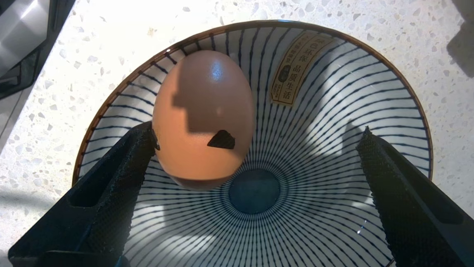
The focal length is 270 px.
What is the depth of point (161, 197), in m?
0.154
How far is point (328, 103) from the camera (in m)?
0.144
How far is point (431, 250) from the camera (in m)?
0.074
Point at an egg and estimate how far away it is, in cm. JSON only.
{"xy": [202, 120], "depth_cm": 9.5}
